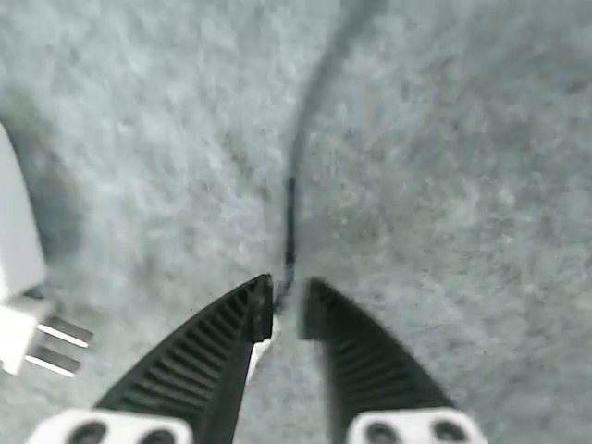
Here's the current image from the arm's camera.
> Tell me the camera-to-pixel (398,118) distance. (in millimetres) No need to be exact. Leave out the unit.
120
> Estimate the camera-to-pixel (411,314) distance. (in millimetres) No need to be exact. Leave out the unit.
137
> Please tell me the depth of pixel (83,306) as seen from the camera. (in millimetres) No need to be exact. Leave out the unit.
134
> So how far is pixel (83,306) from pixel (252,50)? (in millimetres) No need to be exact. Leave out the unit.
95
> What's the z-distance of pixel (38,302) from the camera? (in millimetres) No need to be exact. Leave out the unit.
129
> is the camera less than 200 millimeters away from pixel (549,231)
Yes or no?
yes
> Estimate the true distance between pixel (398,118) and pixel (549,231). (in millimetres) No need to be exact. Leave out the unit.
59
